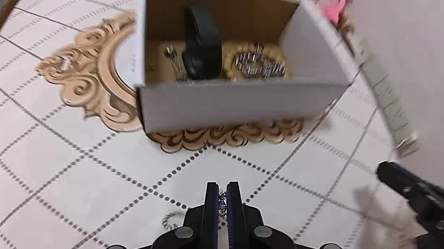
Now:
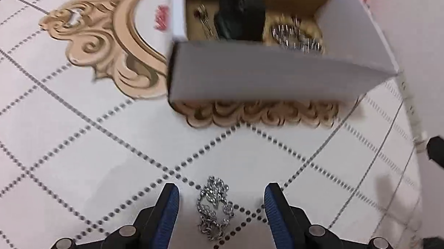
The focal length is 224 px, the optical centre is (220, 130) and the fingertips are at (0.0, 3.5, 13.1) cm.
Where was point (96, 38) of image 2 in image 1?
[85, 82]
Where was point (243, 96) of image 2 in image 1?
[207, 123]
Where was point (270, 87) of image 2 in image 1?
[230, 115]
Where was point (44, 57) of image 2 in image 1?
[42, 99]
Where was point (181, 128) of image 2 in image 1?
[156, 154]
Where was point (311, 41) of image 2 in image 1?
[273, 64]
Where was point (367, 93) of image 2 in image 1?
[334, 105]
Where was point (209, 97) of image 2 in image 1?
[177, 128]
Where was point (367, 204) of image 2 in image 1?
[341, 208]
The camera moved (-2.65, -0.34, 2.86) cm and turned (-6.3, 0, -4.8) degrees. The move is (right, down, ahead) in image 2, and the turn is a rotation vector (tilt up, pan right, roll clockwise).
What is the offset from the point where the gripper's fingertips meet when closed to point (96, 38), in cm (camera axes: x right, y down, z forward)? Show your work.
Same point in image 1: (85, 82)
Lens distortion: too large to triangulate
Depth by eye: about 15.4 cm
Right of the camera: about -10.2 cm
Down from the camera: about -7.6 cm
Offset = (right, down, depth) - fingertips = (-10.2, -7.6, 15.4) - (0.0, 3.5, 13.1) = (-10.2, -11.1, 2.3) cm
Between the fingers? no
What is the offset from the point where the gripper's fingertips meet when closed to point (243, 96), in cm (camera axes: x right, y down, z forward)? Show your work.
Same point in image 1: (207, 123)
Lens distortion: small
Corrected for the turn = (207, 123) rotated by (6.3, 0, 4.8) degrees = (209, 97)
Shift in x = 209 - 243 = -34 px
Pixels from centre = 209 - 220 = -11 px
Depth = (focal length * move right - pixels from centre * move ahead) / shift = (224 * (-2.65) - (-11) * 2.86) / (-34) = (-593.6 - (-31.46)) / (-34) = -562.14 / (-34) = 16.5 cm
Right of the camera = (x - centre x) * depth / focal length = (243 - 220) * 16.5 / 224 = 1.7 cm
Down from the camera = (y - centre y) * depth / focal length = (96 - 130) * 16.5 / 224 = -2.5 cm
Offset = (right, down, depth) - fingertips = (1.7, -2.5, 16.5) - (0.0, 3.5, 13.1) = (1.7, -6.0, 3.4) cm
Between the fingers? no
